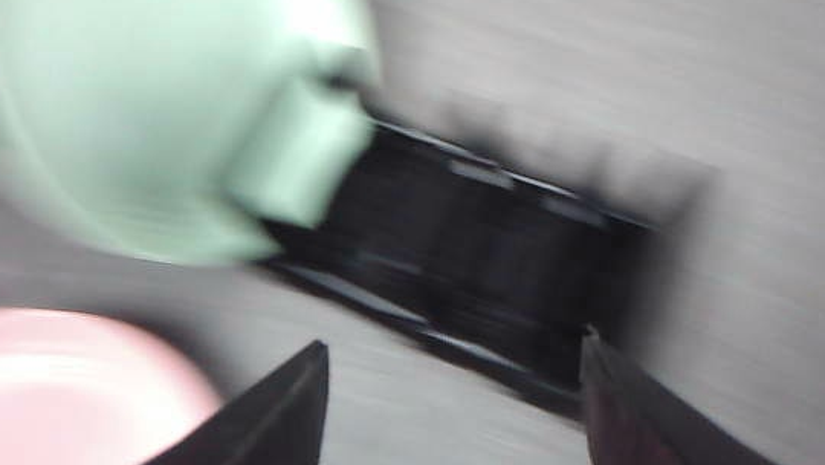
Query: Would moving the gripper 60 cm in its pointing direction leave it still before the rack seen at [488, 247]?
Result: No.
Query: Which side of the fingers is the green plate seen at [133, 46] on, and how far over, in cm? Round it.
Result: For the green plate seen at [133, 46]: 15 cm to the left.
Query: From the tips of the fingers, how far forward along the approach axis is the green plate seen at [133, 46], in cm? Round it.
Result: About 23 cm.
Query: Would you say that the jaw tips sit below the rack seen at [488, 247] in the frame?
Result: Yes.
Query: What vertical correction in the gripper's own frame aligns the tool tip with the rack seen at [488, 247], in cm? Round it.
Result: The gripper's vertical error to the rack seen at [488, 247], expressed in its own frame, is 8 cm down.
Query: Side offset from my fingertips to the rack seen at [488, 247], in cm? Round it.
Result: 2 cm to the right.
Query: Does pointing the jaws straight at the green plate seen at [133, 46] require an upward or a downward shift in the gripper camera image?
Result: Up, in its own frame.
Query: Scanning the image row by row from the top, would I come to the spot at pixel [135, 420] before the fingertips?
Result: No.
